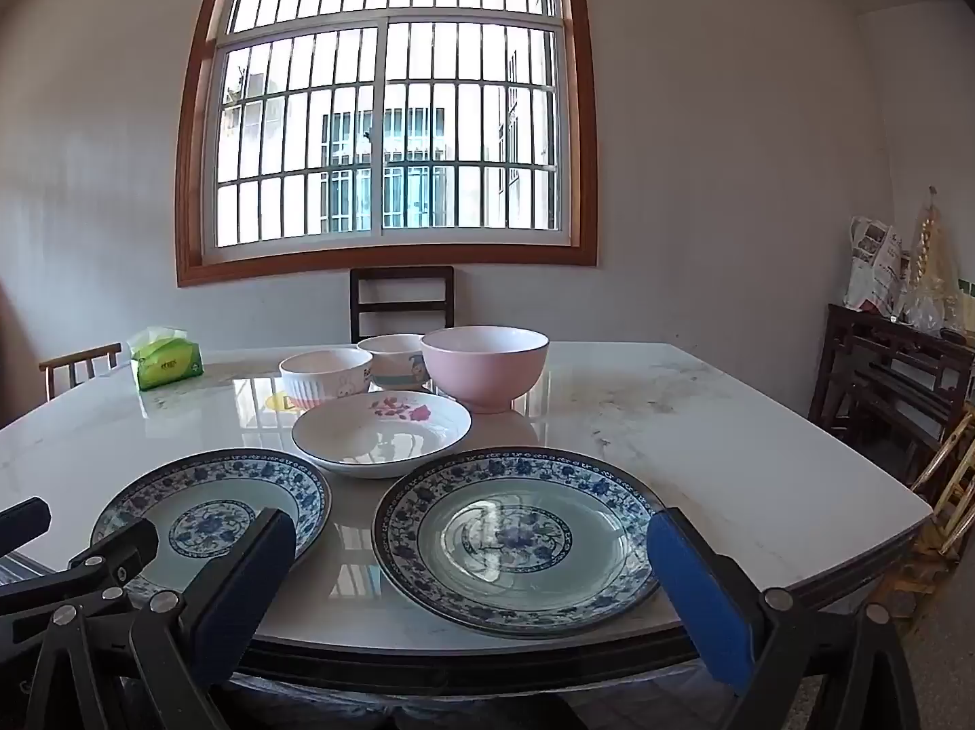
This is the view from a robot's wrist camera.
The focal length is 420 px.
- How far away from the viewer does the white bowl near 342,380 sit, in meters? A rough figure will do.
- Depth: 0.44 m.
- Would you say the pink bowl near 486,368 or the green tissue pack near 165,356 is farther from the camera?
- Looks like the green tissue pack.
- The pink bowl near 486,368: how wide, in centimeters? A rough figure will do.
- 13 cm
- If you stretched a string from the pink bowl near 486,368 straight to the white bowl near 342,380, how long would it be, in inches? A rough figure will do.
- Looks like 6 in.
